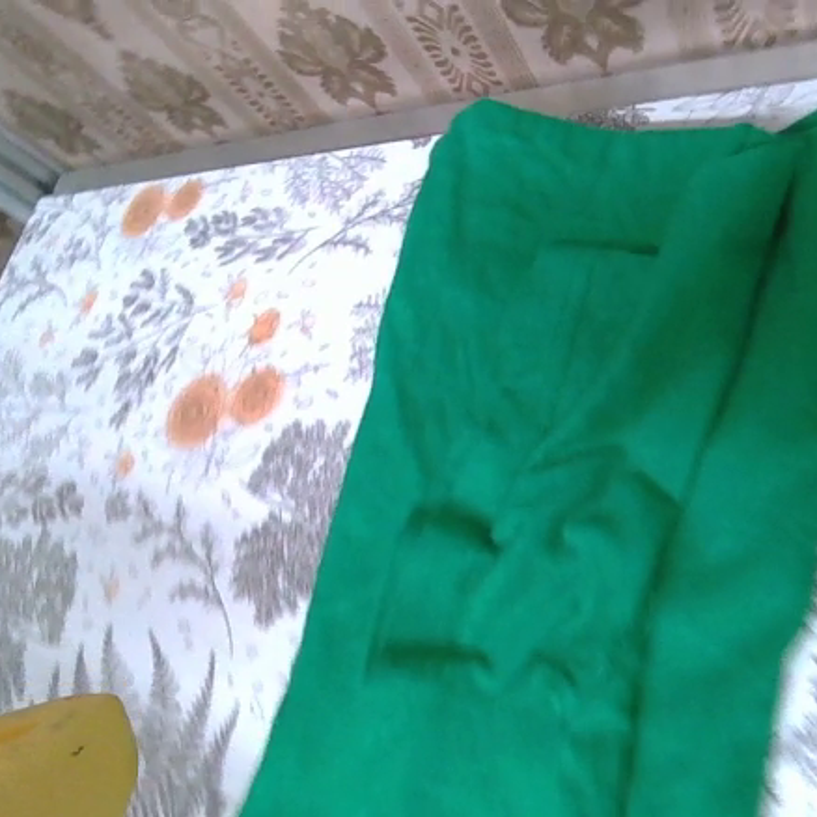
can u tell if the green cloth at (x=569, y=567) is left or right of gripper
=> It's right for the green cloth at (x=569, y=567).
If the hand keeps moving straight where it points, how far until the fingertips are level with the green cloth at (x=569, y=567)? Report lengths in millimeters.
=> About 117 millimeters along the axis.
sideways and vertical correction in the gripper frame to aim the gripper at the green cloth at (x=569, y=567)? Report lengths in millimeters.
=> It's 25 millimeters right and 56 millimeters down.
